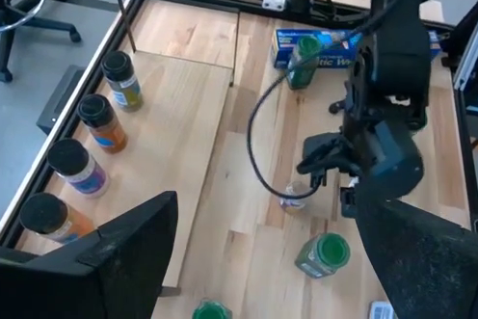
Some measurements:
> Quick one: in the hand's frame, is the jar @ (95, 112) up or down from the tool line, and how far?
43 mm down.
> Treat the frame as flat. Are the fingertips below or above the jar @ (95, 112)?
Below.
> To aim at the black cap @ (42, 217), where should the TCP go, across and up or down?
227 mm to the left / 138 mm down.
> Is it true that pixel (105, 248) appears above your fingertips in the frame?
No.
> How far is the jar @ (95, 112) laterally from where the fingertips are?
199 mm to the left.
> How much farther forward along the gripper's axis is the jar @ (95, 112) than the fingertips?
316 mm.
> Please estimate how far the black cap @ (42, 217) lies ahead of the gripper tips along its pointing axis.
205 mm.
